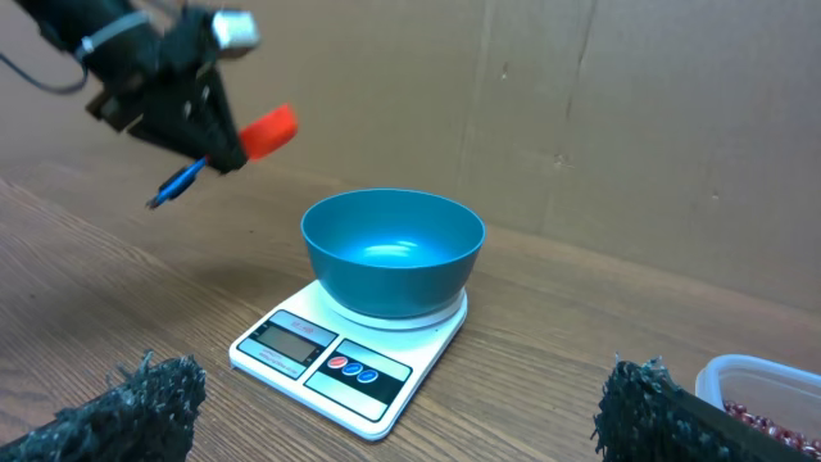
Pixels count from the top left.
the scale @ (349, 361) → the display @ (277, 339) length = 6.7 centimetres.
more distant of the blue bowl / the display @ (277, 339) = The blue bowl.
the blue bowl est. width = 13.6 centimetres.
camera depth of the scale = 33.3 centimetres.
